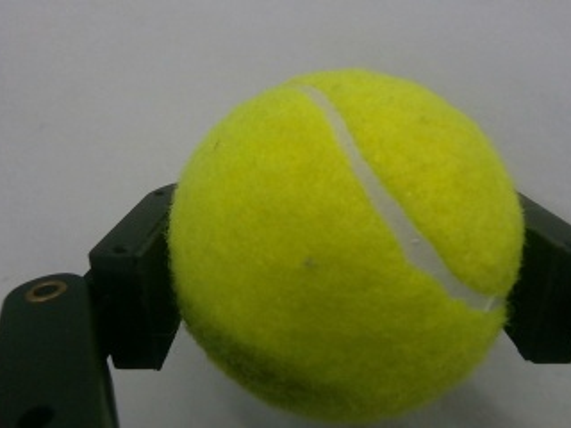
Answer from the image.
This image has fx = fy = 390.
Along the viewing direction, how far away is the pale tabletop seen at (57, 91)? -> About 0.166 meters from the camera.
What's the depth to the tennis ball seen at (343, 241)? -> Its depth is about 0.058 meters.
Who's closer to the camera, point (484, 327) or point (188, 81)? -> point (484, 327)
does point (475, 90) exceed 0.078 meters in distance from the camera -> Yes.
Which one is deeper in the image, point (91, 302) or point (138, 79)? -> Point (138, 79) lies farther out.
